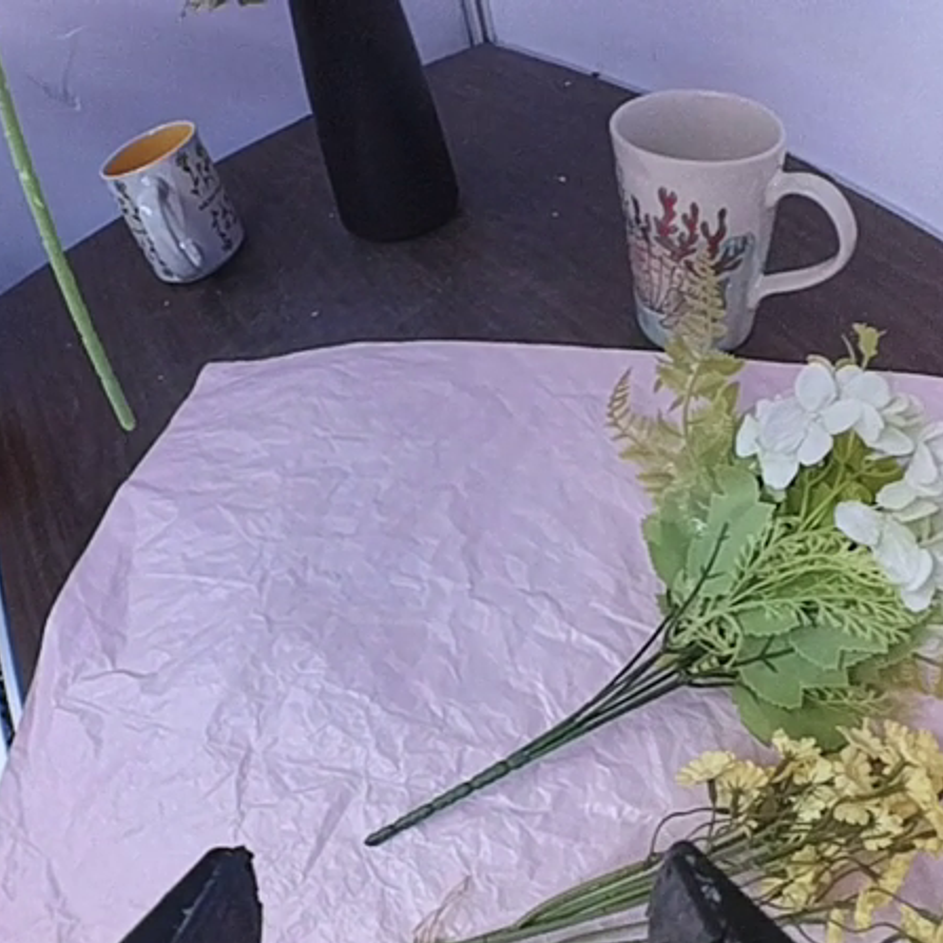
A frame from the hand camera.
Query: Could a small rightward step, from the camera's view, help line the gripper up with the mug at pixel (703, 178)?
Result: yes
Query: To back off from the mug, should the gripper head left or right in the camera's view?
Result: left
